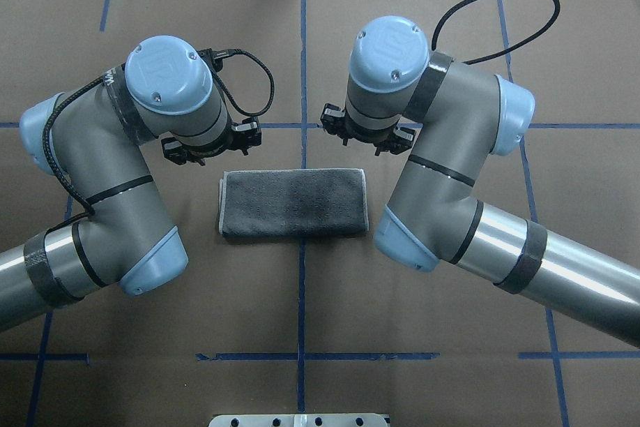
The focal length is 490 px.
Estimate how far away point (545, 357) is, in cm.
75.8
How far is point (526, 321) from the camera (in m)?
0.78
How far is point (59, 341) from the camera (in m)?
0.76
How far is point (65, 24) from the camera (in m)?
0.97
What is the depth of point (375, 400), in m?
0.73
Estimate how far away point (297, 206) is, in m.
0.83
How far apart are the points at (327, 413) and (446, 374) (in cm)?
19.2
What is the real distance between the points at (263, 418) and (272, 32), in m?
0.70
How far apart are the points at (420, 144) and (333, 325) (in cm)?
37.6
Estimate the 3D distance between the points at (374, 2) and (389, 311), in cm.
61.3
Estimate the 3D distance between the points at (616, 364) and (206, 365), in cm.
63.7
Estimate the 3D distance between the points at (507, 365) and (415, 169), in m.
0.43
